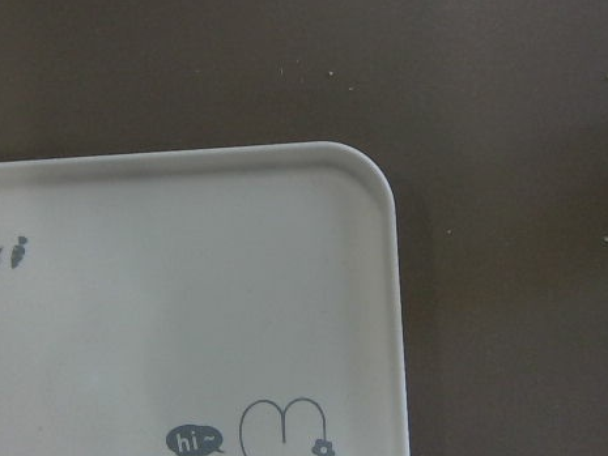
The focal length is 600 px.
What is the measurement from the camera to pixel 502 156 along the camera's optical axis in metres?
0.289

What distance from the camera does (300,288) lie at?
0.978ft

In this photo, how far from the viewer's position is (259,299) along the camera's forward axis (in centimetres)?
30.0

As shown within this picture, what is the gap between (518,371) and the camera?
285mm

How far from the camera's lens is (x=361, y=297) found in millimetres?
294

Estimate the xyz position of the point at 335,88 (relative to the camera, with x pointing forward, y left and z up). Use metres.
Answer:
(0.300, -0.016, 0.070)

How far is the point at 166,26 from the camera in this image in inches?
12.30

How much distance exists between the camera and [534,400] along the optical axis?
284mm

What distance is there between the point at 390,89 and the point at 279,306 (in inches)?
4.75

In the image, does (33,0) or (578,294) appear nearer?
(578,294)

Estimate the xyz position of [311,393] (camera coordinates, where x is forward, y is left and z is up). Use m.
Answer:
(0.296, -0.004, -0.080)

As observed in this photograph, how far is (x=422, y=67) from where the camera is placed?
0.968 ft

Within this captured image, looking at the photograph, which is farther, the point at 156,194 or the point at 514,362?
the point at 156,194

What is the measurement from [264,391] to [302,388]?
1.9cm

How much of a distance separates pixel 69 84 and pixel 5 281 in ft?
0.356

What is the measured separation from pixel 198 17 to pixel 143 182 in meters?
0.091

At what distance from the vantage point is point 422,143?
29.4 cm

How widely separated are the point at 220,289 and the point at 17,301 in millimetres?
108

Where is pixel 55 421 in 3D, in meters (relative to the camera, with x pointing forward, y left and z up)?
(0.312, 0.125, -0.097)
